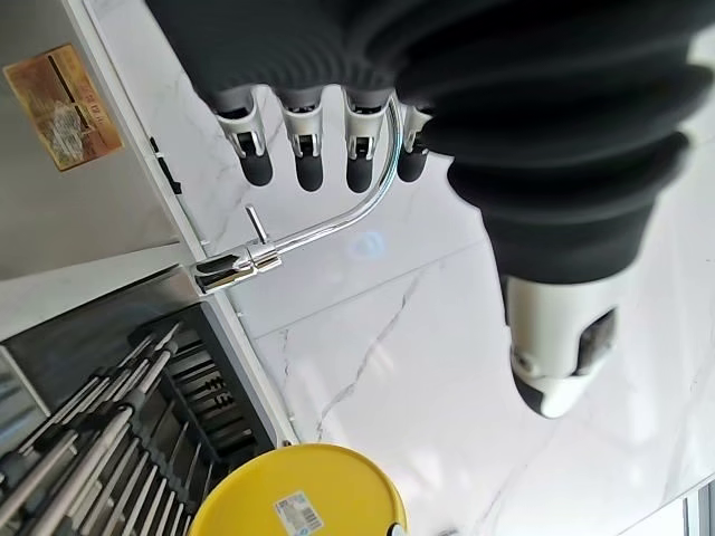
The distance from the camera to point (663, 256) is 28 inches.
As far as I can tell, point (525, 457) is 28 inches from the camera.
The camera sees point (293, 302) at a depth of 22 inches.
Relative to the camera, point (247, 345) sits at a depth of 21 inches.
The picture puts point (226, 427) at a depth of 15 inches.
